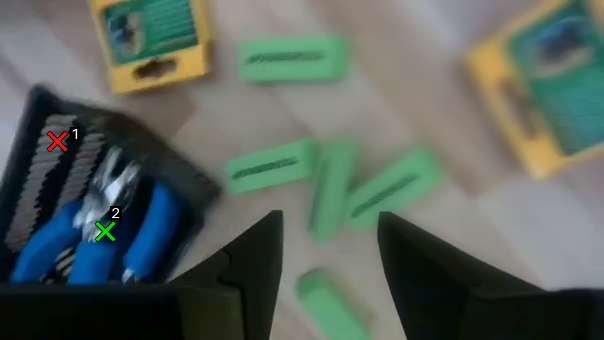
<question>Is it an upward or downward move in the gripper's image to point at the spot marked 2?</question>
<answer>down</answer>
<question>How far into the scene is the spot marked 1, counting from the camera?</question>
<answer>approx. 180 mm</answer>
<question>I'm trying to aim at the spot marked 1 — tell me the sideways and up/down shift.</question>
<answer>left: 156 mm, up: 8 mm</answer>
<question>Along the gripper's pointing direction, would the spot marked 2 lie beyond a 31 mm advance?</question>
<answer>yes</answer>
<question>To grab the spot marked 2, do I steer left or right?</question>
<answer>left</answer>
